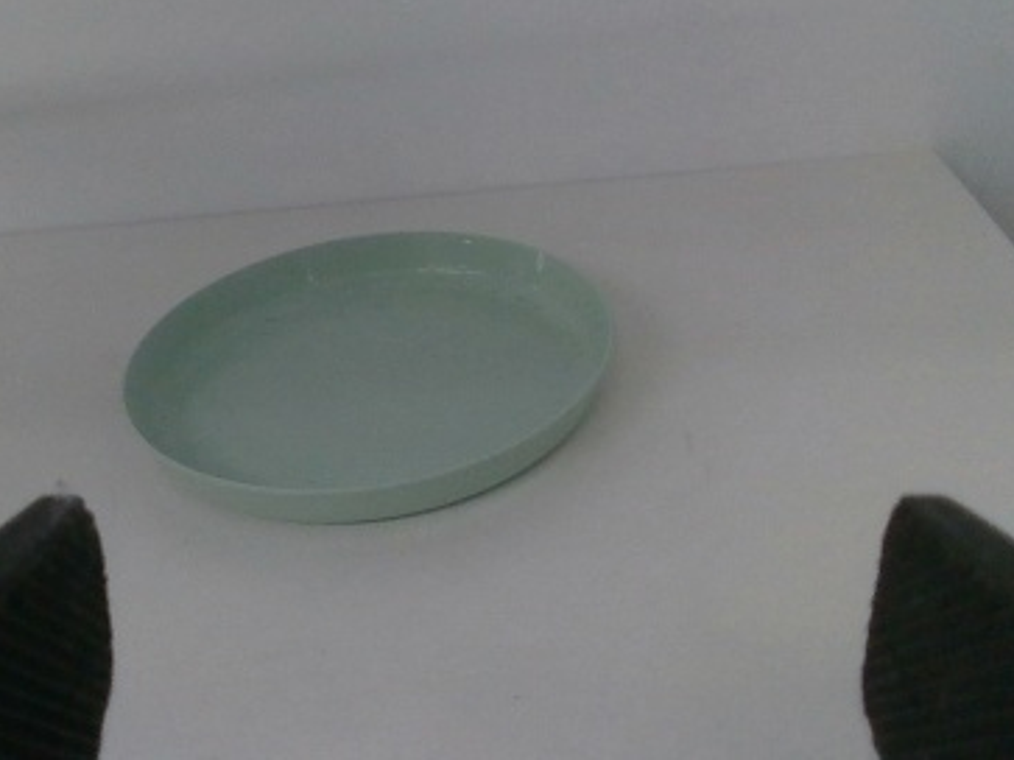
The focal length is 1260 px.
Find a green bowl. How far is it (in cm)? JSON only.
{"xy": [370, 375], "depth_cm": 48.4}
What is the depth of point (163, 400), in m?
0.477
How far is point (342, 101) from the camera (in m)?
0.619
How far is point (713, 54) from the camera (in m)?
0.602
